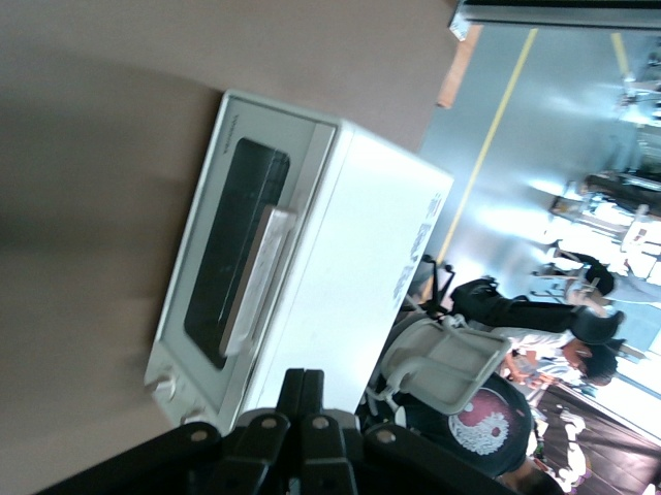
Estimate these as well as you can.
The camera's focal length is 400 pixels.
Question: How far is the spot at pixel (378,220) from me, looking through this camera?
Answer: The spot at pixel (378,220) sits about 0.379 meters away.

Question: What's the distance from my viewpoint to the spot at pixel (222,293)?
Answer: About 0.388 meters from the camera.

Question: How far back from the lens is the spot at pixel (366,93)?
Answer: It's 0.592 meters away.

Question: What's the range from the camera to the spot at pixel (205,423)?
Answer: About 0.108 meters from the camera.

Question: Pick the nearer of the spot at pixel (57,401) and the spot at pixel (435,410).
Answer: Should be the spot at pixel (57,401).

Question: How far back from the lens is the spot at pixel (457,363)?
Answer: It's about 1.470 meters away.

